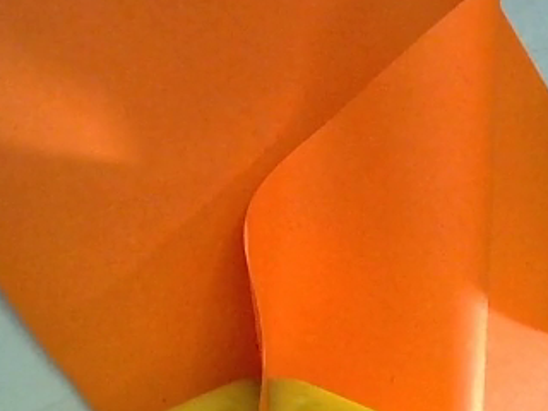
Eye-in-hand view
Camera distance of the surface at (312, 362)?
About 4.0 inches.
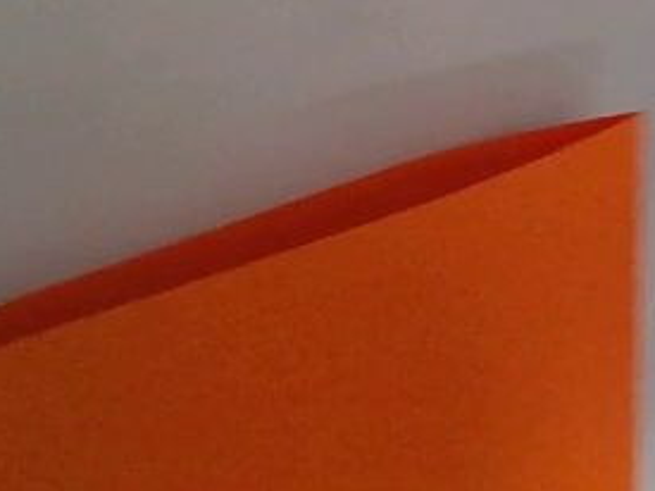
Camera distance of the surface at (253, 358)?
About 2.9 inches.
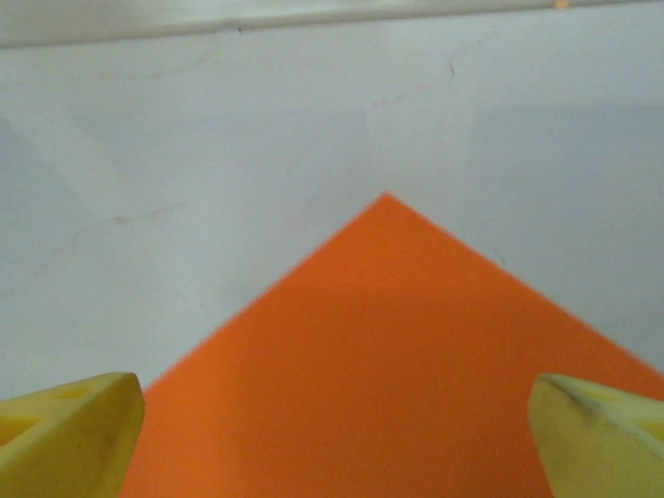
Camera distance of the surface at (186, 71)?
About 14.0 inches.
